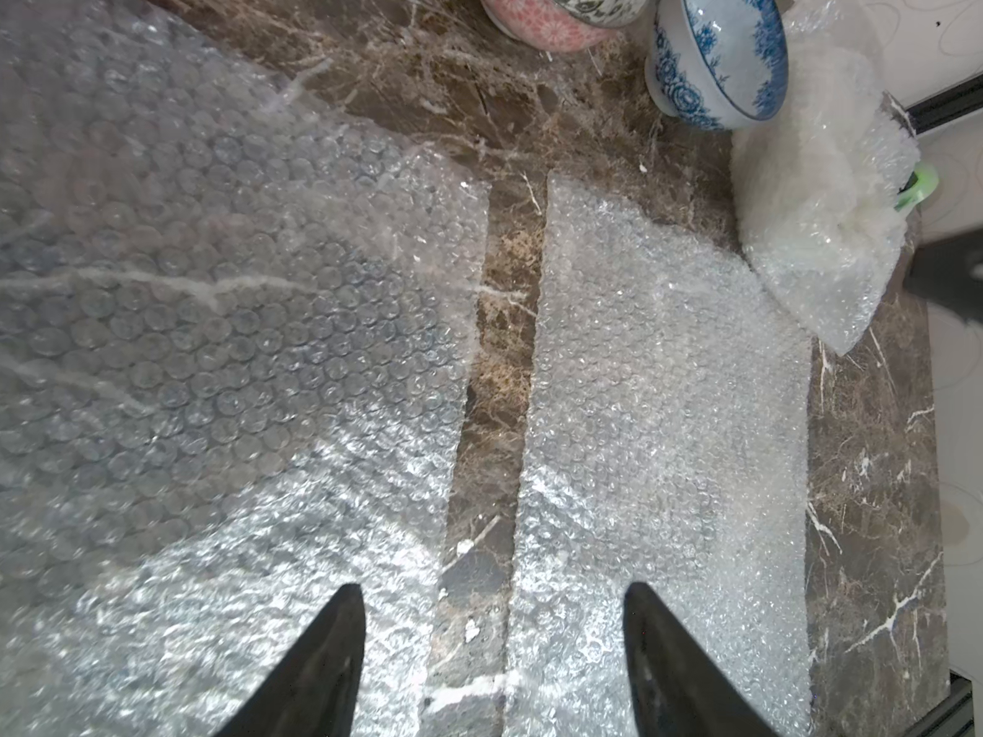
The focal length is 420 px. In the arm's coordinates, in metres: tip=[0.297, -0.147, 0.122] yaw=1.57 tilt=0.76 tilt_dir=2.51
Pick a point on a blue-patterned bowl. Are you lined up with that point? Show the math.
Blue-patterned bowl: at (718, 50)
Going straight down, the gripper lands at: (374, 517)
Gap right in the picture ≈ 0.240 m
Gap up in the picture ≈ 0.299 m
Picture right, in the arm's axes = (cos(yaw), sin(yaw)) = (cos(1.57), sin(1.57)) = (0.001, 1.000)
Picture up, in the arm's axes = (-sin(yaw), cos(yaw)) = (-1.000, 0.001)
Move = gap right × picture right + gap up × picture up = 0.240 × (0.001, 1.000) + 0.299 × (-1.000, 0.001) = (-0.299, 0.240) m
Target = tip + move = (0.297, -0.147) + (-0.299, 0.240) = (-0.002, 0.093) m
Distance to move = √((-0.299)² + 0.240²) = 0.383 m
Lined up (within 0.02 m)? 0.383 ≥ 0.02, so no
